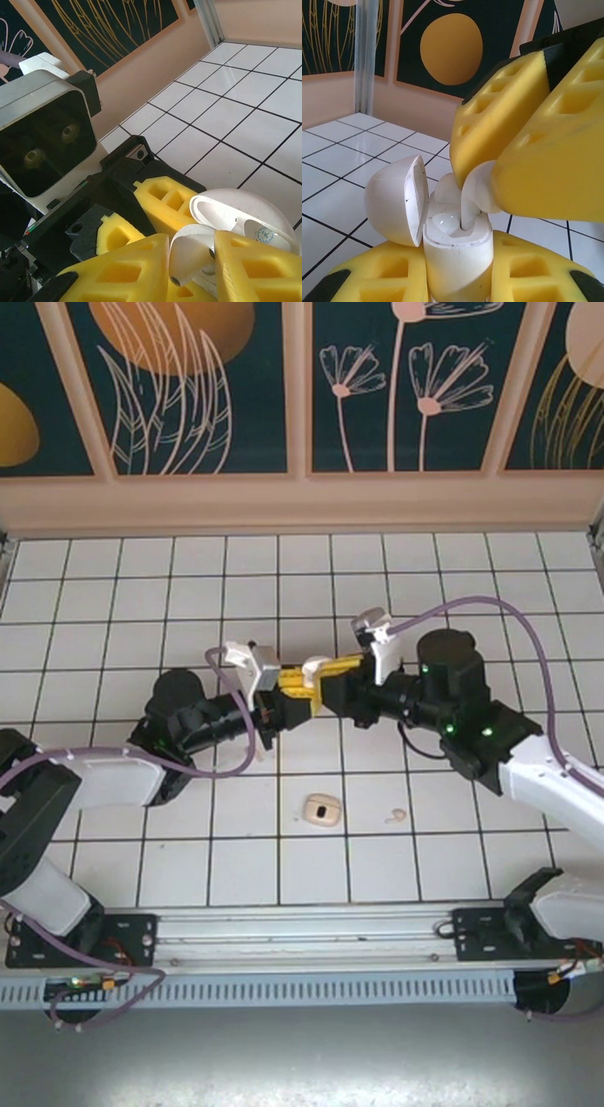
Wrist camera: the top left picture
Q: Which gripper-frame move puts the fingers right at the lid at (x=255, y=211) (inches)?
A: 1.0 inches right, 0.4 inches up and 0.3 inches forward
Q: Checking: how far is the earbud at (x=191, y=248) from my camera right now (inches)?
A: approx. 3.5 inches
